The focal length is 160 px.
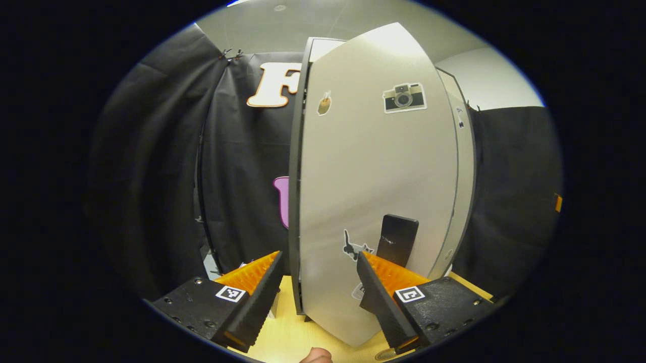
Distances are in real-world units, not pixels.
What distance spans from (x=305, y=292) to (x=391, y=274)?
31.7 cm

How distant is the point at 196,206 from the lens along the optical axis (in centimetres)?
53.7

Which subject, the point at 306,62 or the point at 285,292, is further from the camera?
the point at 285,292

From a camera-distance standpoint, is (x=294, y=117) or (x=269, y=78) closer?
(x=294, y=117)

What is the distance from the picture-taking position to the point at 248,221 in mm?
647

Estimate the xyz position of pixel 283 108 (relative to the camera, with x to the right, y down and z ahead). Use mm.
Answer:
(-163, -358, 593)

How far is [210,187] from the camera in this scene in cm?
56.1

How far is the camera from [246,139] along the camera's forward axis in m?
0.601

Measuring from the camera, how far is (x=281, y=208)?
65.6 cm

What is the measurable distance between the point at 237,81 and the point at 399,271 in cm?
92.4

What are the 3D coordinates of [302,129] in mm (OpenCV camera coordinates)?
(-37, -115, 282)

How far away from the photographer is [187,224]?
465mm

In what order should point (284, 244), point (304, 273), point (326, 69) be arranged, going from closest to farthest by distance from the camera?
point (326, 69) → point (304, 273) → point (284, 244)

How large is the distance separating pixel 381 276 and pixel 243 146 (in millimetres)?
681

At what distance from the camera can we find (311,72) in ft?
0.893

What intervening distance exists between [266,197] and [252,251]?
325 mm

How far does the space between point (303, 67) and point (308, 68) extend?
1.3 cm

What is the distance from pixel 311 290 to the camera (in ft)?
0.936

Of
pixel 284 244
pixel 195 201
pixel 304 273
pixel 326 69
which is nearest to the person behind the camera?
pixel 326 69

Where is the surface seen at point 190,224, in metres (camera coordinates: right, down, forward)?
(-0.544, 0.190, 0.479)

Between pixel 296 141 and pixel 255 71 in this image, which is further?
pixel 255 71

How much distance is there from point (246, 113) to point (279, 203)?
47.5 centimetres

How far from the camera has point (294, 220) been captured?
0.293 m
